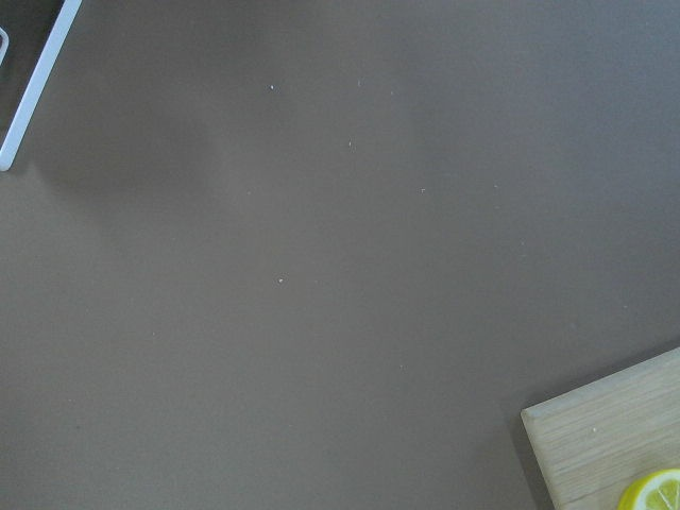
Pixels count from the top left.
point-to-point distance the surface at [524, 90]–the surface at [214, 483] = 13.5 inches
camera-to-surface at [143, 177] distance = 13.1 inches
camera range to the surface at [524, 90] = 13.6 inches
